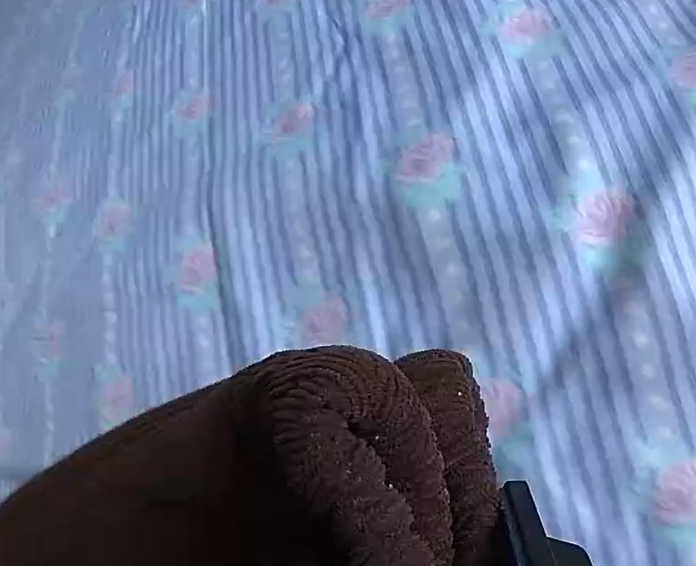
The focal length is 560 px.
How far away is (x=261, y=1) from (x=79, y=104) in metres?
0.14

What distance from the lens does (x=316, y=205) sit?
228 mm

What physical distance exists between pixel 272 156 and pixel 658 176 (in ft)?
0.53

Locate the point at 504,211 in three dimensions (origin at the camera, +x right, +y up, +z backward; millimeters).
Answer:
(55, 26, -194)

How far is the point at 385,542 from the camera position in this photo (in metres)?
0.08

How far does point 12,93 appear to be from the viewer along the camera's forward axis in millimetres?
393

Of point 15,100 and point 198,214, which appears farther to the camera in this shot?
point 15,100

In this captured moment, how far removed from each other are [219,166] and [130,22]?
179 mm

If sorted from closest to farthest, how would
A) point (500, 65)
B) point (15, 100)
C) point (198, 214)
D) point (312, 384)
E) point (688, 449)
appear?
point (312, 384), point (688, 449), point (500, 65), point (198, 214), point (15, 100)

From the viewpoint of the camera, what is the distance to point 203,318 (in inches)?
9.30

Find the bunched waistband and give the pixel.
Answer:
[413, 523]

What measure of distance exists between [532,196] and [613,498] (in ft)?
0.35

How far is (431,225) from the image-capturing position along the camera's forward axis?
0.669 ft

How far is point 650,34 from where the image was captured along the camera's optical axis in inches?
7.55

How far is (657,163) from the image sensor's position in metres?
0.18

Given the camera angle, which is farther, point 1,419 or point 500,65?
point 1,419

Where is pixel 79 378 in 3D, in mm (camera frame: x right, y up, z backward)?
(-139, -45, -260)

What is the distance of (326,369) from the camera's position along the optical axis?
3.60 inches
